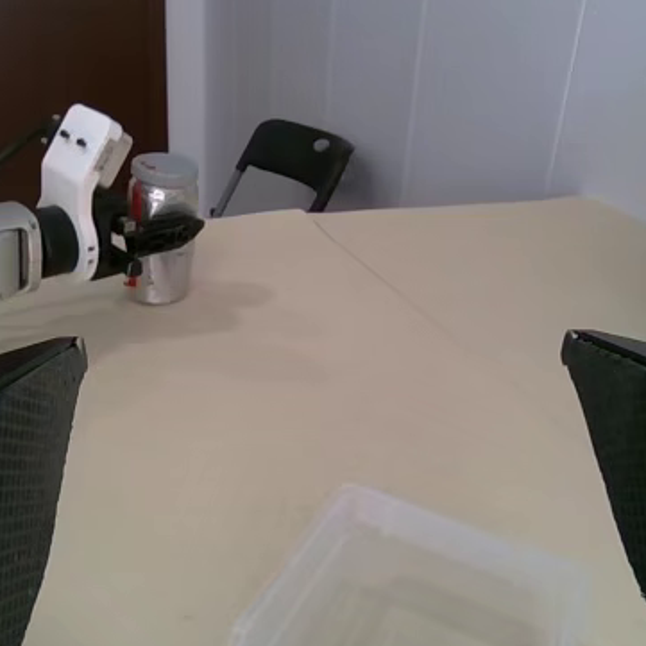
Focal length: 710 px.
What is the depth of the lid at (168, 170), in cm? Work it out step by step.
Actual size ~ 4.9 cm
Edge pixels: (131, 170), (195, 170)
Size in the image = 195 - 131 = 64 px
Depth = focal length * actual size / size in the image = 710 * 4.9 / 64 = 54.4 cm
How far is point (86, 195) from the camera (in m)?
0.46
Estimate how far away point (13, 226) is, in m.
0.43
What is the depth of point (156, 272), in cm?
53.4
